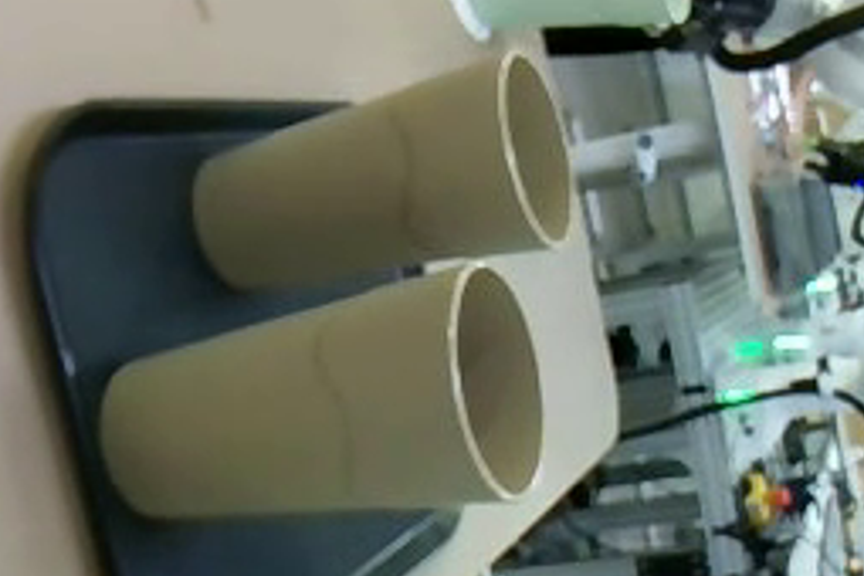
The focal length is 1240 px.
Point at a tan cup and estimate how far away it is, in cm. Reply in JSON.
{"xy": [448, 167], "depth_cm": 48.2}
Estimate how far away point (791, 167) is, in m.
2.415
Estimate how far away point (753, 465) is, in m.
2.341
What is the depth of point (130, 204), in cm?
50.7
